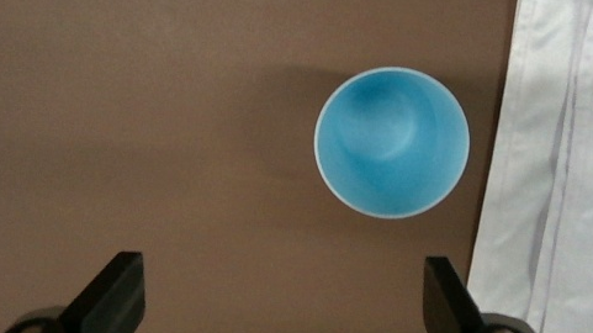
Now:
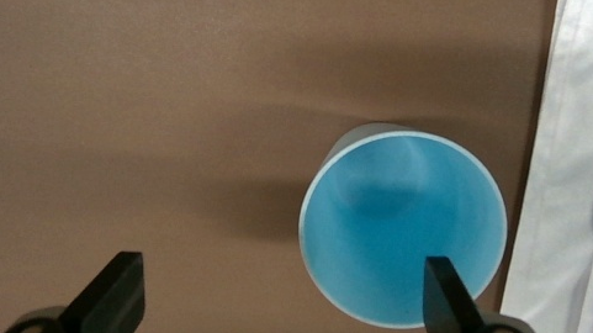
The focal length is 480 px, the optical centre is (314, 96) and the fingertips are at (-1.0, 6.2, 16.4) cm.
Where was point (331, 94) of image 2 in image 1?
[337, 57]
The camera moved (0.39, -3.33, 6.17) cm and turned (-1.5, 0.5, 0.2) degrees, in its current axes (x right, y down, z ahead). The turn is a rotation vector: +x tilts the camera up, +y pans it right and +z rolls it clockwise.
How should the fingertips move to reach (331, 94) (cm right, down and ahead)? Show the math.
Same point in image 1: (337, 57)
Lens distortion: small
Without the rotation = (337, 57) rotated by (1.5, -0.5, -0.2) degrees = (333, 44)
Shift in y = 44 - 94 = -50 px
Pixels from centre = 44 - 96 = -52 px
Depth = (focal length * move down - pixels from centre * move ahead) / shift = (480 * (-3.33) - (-52) * 6.17) / (-50) = (-1598.4 - (-320.84)) / (-50) = -1277.56 / (-50) = 25.6 cm
Right of the camera = (x - centre x) * depth / focal length = (331 - 314) * 25.6 / 480 = 0.9 cm
Down from the camera = (y - centre y) * depth / focal length = (94 - 96) * 25.6 / 480 = -0.1 cm
Offset = (right, down, depth) - fingertips = (0.9, -0.1, 25.6) - (-1.0, 6.2, 16.4) = (1.9, -6.3, 9.2) cm
Would the fingertips close on that exact spot? no
